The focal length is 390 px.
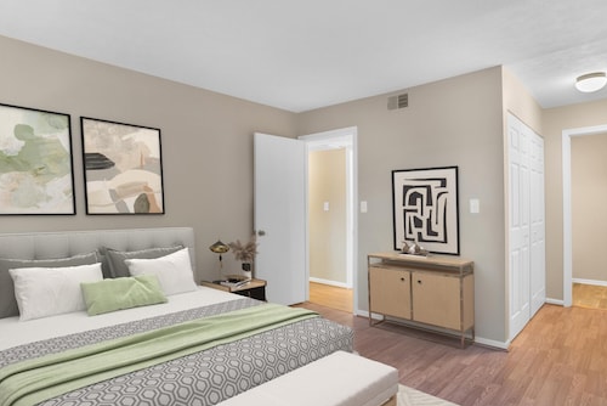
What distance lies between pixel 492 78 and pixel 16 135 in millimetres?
4010

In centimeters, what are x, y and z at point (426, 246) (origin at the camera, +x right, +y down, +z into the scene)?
(127, 44, 407)

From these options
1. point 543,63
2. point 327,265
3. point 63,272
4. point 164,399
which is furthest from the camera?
point 327,265

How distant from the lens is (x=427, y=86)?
4034mm

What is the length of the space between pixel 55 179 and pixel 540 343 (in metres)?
4.52

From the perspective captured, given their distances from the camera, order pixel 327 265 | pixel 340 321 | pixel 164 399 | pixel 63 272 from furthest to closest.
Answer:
pixel 327 265, pixel 340 321, pixel 63 272, pixel 164 399

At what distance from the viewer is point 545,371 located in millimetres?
3122

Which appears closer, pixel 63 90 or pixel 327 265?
pixel 63 90

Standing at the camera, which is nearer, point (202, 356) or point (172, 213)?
point (202, 356)

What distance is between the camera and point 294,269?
16.2ft

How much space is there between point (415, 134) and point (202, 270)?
2671 mm

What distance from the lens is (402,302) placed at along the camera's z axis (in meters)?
3.93

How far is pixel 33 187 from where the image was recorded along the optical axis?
2.95 metres

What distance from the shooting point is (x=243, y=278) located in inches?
158

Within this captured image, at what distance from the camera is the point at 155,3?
7.88 ft

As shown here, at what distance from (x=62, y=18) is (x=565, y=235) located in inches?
224

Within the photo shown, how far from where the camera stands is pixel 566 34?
293 cm

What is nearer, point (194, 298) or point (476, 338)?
point (194, 298)

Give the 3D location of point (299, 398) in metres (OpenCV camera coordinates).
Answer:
(-0.02, 0.89, 1.78)

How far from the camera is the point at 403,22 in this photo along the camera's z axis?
8.90 ft

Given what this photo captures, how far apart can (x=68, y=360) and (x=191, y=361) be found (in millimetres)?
587

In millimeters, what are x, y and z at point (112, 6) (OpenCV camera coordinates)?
(-1221, -1250, 2431)

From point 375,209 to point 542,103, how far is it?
2.52 m
